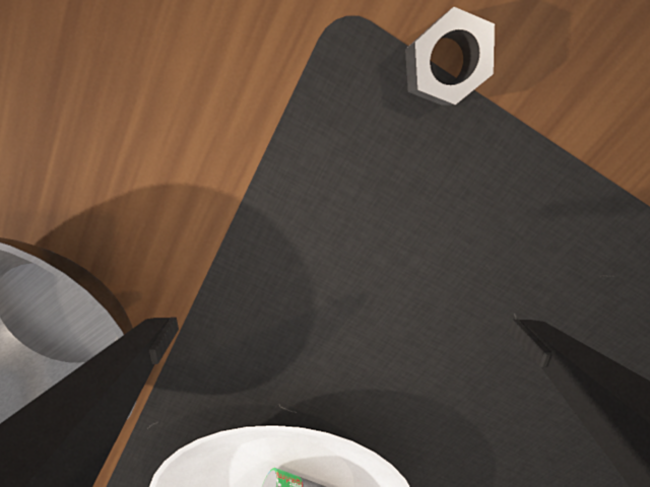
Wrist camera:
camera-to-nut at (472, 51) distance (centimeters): 11
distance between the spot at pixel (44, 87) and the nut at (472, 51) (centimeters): 17
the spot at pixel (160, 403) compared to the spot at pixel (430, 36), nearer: spot at pixel (430, 36)
